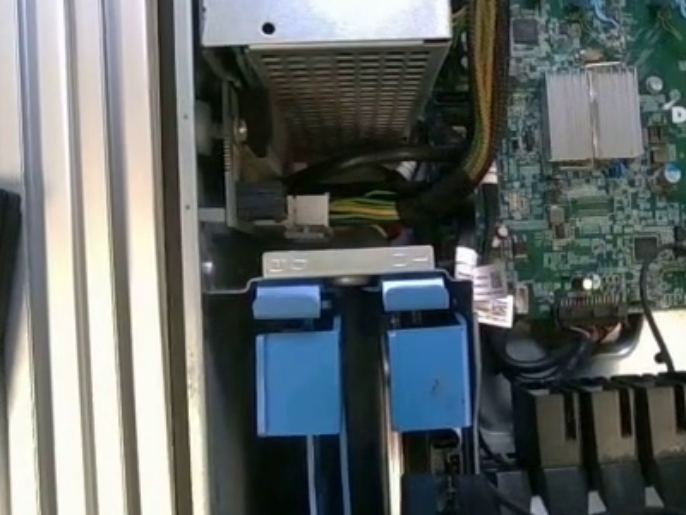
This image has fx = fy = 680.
Q1. If the square finned silver heatsink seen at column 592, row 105 slid sideways at a constant speed, which way, left or right, would get it out of the photo later?
A1. left

Q2. Should a rope on the square finned silver heatsink be pulled rightwards to centre it in the frame?
A2. no

